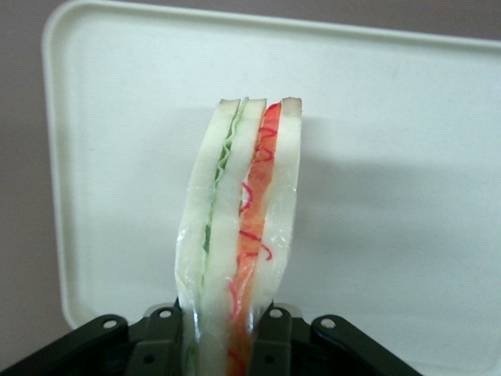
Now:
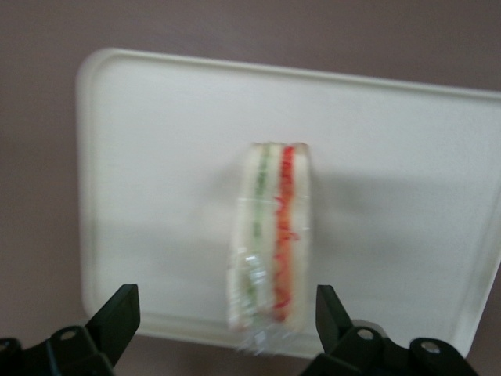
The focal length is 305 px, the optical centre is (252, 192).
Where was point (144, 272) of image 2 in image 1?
[128, 279]
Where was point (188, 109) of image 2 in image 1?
[178, 77]
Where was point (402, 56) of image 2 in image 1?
out of view
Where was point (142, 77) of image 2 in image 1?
[120, 36]
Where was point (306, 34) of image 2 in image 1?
out of view
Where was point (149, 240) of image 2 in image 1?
[133, 241]
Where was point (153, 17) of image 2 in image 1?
out of view
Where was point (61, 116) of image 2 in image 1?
[21, 87]
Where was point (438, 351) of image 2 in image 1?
on the gripper
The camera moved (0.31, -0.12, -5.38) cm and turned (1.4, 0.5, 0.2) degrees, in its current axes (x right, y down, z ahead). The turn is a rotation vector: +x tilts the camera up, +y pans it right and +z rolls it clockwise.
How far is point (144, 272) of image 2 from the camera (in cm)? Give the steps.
Same point in image 1: (128, 279)
Lens distortion: small
With the camera's turn undone = (128, 279) rotated by (-1.4, -0.5, -0.2) degrees = (124, 288)
Shift in x = 124 - 144 = -20 px
Pixels from centre = 124 - 252 = -128 px
Depth = (focal length * move right - pixels from centre * move ahead) / shift = (305 * 0.31 - (-128) * (-5.38)) / (-20) = (94.55 - 688.64) / (-20) = -594.09 / (-20) = 29.7 cm
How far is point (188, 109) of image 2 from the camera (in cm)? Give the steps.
Same point in image 1: (178, 77)
Lens distortion: small
With the camera's turn undone = (178, 77) rotated by (-1.4, -0.5, -0.2) degrees = (175, 85)
Shift in y = 85 - 109 = -24 px
Pixels from centre = 85 - 192 = -107 px
Depth = (focal length * move down - pixels from centre * move ahead) / shift = (305 * (-0.12) - (-107) * (-5.38)) / (-24) = (-36.6 - 575.66) / (-24) = -612.26 / (-24) = 25.5 cm
